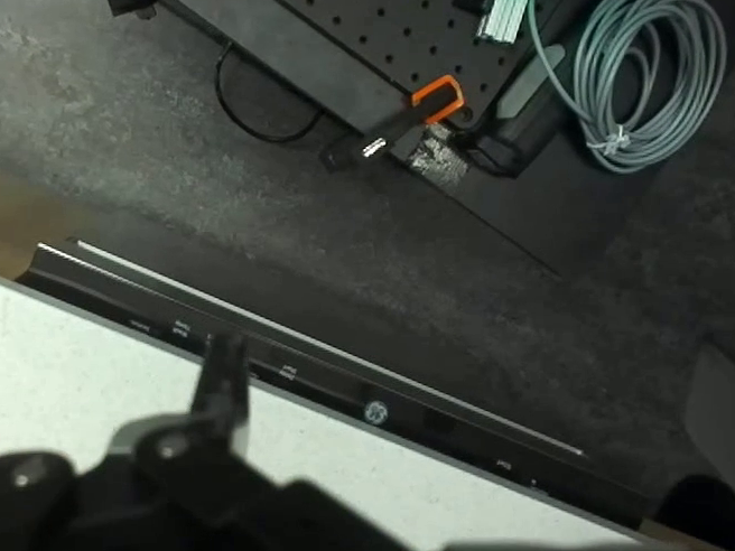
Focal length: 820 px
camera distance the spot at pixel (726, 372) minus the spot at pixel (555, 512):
-54.3 centimeters
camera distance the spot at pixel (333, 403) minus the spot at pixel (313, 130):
-77.3 centimeters
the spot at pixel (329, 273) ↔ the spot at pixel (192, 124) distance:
37.1 centimeters
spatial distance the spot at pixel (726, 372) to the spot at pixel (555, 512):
57.8 centimeters
